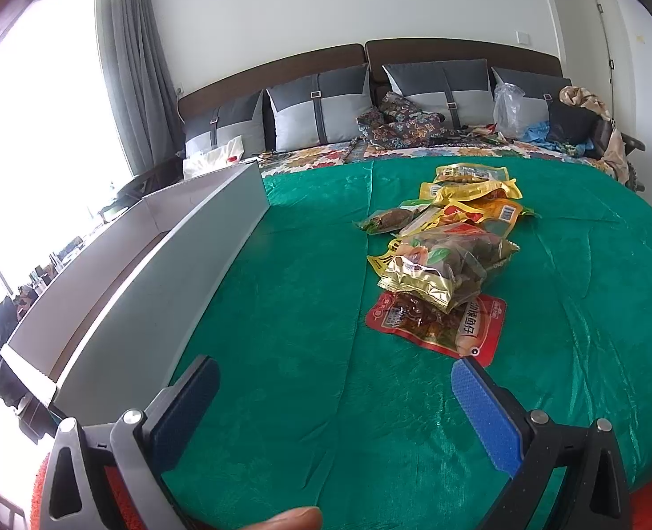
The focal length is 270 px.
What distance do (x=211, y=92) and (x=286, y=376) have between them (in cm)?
185.9

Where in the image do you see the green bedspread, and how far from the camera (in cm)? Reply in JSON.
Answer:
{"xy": [286, 293], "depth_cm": 30.2}

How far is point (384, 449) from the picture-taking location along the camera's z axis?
0.484ft

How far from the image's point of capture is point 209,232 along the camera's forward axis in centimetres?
32.9

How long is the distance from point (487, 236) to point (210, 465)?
0.301 metres

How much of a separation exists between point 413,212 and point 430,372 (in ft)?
0.778

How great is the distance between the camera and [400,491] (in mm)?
121

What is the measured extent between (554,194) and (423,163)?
31.5 cm

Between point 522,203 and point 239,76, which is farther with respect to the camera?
point 239,76

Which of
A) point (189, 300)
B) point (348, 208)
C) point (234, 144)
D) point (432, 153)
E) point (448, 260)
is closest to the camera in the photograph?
point (448, 260)

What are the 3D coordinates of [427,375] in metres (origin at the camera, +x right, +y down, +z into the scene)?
(0.077, 0.083, 0.186)

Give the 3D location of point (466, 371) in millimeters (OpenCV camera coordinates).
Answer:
(56, 42, 93)

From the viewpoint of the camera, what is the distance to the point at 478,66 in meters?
1.015

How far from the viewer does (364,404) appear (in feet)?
0.589

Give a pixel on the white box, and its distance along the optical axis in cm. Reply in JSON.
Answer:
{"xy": [162, 284], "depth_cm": 23.8}

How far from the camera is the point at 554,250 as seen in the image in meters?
0.259

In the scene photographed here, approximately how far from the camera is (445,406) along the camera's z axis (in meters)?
0.161

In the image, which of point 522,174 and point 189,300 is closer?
point 189,300

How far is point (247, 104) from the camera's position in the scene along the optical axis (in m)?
1.347
